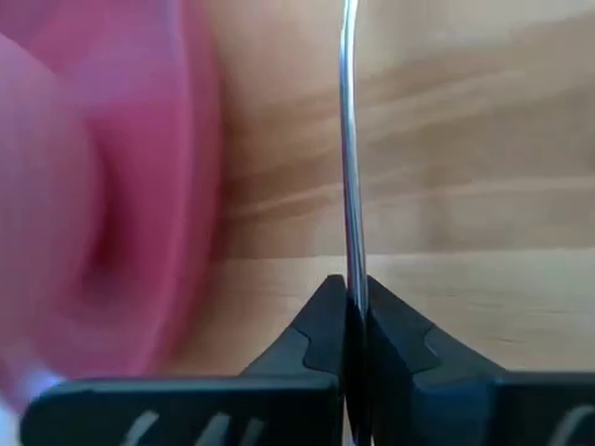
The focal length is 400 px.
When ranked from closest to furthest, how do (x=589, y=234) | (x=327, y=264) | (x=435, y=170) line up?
(x=589, y=234) → (x=435, y=170) → (x=327, y=264)

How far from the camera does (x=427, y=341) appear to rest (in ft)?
0.226

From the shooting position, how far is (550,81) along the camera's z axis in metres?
0.097

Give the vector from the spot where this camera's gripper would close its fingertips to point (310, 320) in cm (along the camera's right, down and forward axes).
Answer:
(-1.2, 0.0, -3.1)

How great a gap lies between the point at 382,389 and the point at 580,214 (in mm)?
66

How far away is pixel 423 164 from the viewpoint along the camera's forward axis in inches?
4.67

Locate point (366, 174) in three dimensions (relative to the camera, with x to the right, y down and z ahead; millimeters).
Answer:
(22, -16, 130)

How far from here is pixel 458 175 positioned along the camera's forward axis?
0.369 feet

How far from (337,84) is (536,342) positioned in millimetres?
97

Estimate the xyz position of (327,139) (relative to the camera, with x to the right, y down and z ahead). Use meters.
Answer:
(0.011, -0.029, 0.138)

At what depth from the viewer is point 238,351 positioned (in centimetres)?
16.7

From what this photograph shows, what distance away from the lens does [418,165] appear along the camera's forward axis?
4.70 inches

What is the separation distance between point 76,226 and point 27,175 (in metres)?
0.027

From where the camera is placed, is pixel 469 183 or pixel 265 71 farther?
pixel 265 71

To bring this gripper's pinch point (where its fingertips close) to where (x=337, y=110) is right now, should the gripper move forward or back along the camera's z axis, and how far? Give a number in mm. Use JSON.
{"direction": "forward", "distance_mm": 26}

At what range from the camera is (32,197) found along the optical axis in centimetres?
13.8

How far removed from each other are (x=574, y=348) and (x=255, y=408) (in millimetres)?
97

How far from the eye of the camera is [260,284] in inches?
6.24

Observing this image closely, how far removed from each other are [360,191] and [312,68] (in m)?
0.047

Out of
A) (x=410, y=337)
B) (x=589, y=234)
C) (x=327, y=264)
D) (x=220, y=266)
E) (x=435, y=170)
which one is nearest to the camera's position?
(x=410, y=337)

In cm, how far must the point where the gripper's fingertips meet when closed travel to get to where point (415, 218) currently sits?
3.2

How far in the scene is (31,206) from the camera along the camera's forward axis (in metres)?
0.138

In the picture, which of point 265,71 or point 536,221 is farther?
point 265,71

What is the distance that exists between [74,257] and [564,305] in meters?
0.166

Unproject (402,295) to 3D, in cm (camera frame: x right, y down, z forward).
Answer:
(3.3, 2.3, 12.5)

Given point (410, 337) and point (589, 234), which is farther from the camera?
point (589, 234)

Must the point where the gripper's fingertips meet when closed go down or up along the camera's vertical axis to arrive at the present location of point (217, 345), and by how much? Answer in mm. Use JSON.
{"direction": "down", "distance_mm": 34}
